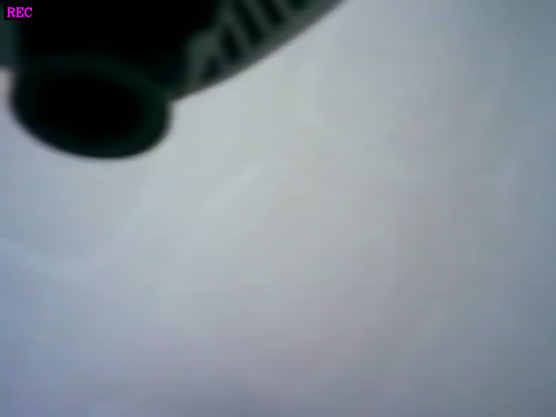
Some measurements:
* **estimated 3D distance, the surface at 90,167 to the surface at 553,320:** 0.332 m
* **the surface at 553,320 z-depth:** 0.279 m
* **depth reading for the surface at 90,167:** 0.249 m
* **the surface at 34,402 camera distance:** 0.253 m
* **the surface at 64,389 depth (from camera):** 0.255 m
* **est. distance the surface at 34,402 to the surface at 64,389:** 0.021 m
